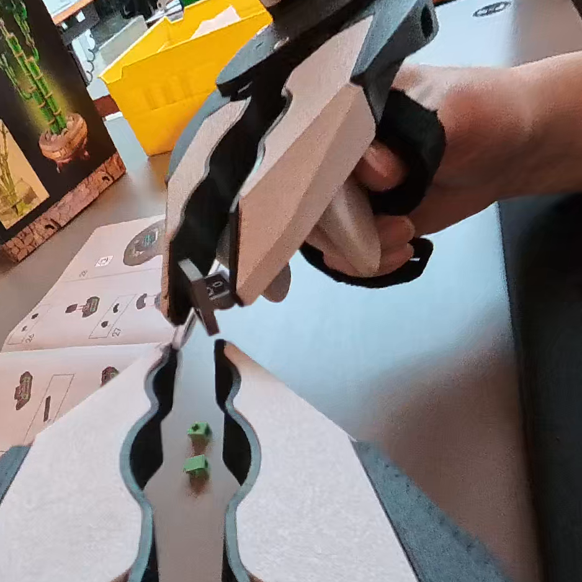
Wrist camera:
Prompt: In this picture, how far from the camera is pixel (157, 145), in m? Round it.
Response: The camera is 0.64 meters from pixel (157, 145).

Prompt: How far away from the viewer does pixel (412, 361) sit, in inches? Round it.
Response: Somewhere near 11 inches.

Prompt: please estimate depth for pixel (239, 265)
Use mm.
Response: Around 123 millimeters.

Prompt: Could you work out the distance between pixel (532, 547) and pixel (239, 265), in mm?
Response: Best guess: 151 millimeters.

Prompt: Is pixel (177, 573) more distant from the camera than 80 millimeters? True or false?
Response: True.

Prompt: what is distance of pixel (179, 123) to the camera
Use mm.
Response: The camera is 619 millimeters from pixel (179, 123).

